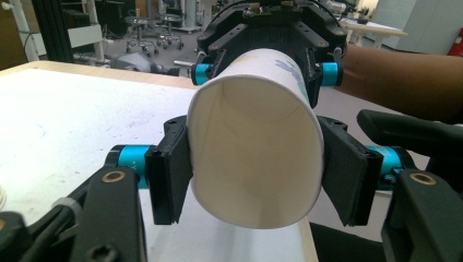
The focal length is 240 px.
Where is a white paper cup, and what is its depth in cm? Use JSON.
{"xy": [240, 159], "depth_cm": 11.6}
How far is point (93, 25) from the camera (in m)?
2.216
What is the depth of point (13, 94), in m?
0.374
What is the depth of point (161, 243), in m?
0.186
